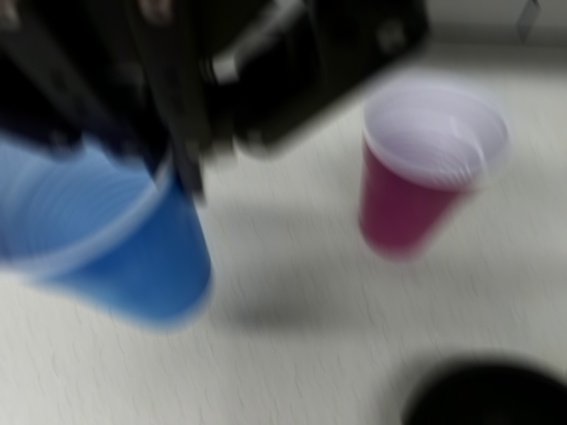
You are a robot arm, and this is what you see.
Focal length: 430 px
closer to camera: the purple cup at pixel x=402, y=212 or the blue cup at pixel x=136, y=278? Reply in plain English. In the depth comparison of the purple cup at pixel x=402, y=212 and the blue cup at pixel x=136, y=278, the closer one is the blue cup.
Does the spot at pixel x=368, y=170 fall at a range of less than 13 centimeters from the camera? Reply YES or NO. NO
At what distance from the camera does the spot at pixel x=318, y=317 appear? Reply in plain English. In camera coordinates, the spot at pixel x=318, y=317 has a depth of 32.5 centimeters.
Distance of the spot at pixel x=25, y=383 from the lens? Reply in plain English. Measured from the camera, the spot at pixel x=25, y=383 is 29.4 centimeters away.
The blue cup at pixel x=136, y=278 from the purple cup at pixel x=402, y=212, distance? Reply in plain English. The purple cup at pixel x=402, y=212 lies at a distance from the blue cup at pixel x=136, y=278 of about 19.3 centimeters.
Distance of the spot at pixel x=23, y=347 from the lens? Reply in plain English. The spot at pixel x=23, y=347 is at a depth of 30.8 centimeters.
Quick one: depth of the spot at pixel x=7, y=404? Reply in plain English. The camera is separated from the spot at pixel x=7, y=404 by 28.6 centimeters.
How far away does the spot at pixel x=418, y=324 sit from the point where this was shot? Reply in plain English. Seen from the camera, the spot at pixel x=418, y=324 lies at a depth of 32.4 centimeters.
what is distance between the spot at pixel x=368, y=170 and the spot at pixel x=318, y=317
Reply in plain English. A string stretched from the spot at pixel x=368, y=170 to the spot at pixel x=318, y=317 would measure 11.6 centimeters.
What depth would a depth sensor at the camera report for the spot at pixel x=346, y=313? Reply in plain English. The picture puts the spot at pixel x=346, y=313 at a depth of 32.8 centimeters.
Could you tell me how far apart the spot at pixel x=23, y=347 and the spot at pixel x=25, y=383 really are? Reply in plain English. The distance separating the spot at pixel x=23, y=347 and the spot at pixel x=25, y=383 is roughly 2.7 centimeters.
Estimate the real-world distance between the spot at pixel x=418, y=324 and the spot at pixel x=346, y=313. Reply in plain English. The straight-line distance between the spot at pixel x=418, y=324 and the spot at pixel x=346, y=313 is 5.3 centimeters.
